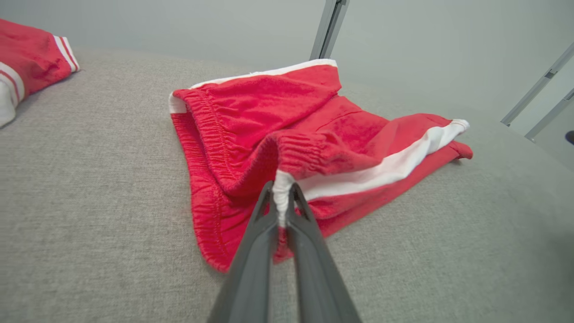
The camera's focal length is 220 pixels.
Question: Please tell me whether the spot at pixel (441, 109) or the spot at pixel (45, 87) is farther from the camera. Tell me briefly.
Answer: That's the spot at pixel (441, 109).

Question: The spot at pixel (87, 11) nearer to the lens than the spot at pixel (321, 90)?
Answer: No.

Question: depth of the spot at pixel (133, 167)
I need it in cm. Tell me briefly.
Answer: About 15.4 centimeters from the camera.

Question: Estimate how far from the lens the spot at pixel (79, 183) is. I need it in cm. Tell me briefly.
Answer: It's about 13.7 centimeters away.

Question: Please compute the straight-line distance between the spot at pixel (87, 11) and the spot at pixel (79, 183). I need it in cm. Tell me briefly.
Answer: ~60.6 centimeters

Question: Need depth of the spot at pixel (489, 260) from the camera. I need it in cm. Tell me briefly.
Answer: The depth is 17.7 centimeters.

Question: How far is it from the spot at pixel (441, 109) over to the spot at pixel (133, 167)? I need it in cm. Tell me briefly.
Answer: approx 50.3 centimeters

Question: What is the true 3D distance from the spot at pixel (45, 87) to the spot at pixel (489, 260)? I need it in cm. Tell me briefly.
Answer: I'd say 43.3 centimeters.

